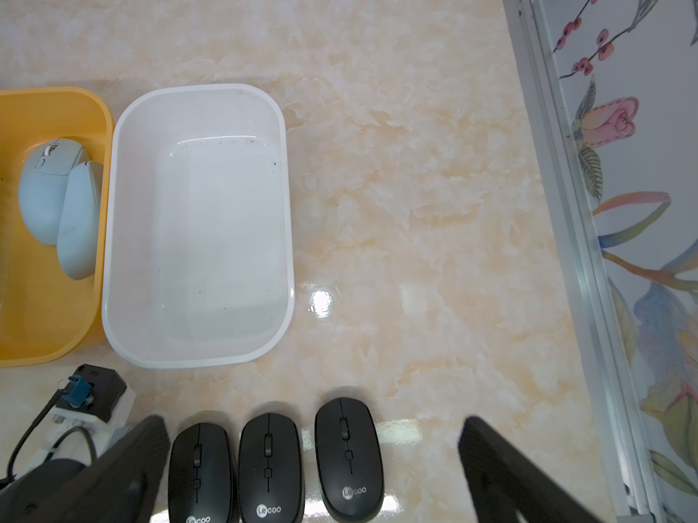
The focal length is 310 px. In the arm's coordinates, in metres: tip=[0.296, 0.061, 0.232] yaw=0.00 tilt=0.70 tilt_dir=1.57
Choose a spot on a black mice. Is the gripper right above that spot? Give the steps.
Black mice: at (269, 452)
Going straight down, the gripper lands at: (315, 373)
Error right in the picture: about -0.040 m
Error up in the picture: about -0.061 m
Picture right, in the arm's axes = (cos(yaw), sin(yaw)) = (cos(0.00), sin(0.00)) = (1.000, 0.000)
Picture up, in the arm's axes = (-sin(yaw), cos(yaw)) = (0.000, 1.000)
Move = error right * picture right + error up * picture up = -0.040 * (1.000, 0.000) + (-0.061) * (0.000, 1.000) = (-0.040, -0.061) m
Target = tip + move = (0.296, 0.061) + (-0.040, -0.061) = (0.256, 0.000) m
Distance to move = sqrt((-0.040)^2 + (-0.061)^2) = 0.073 m
Lined up (within 0.02 m)? 0.073 >= 0.02, so no
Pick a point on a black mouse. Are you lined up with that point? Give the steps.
Black mouse: at (346, 439)
Going straight down, the gripper lands at: (315, 373)
Error right in the picture: about 0.027 m
Error up in the picture: about -0.050 m
Picture right, in the arm's axes = (cos(yaw), sin(yaw)) = (cos(0.00), sin(0.00)) = (1.000, 0.000)
Picture up, in the arm's axes = (-sin(yaw), cos(yaw)) = (0.000, 1.000)
Move = error right * picture right + error up * picture up = 0.027 * (1.000, 0.000) + (-0.050) * (0.000, 1.000) = (0.027, -0.050) m
Target = tip + move = (0.296, 0.061) + (0.027, -0.050) = (0.323, 0.011) m
Distance to move = sqrt(0.027^2 + (-0.050)^2) = 0.057 m
Lined up (within 0.02 m)? 0.057 >= 0.02, so no
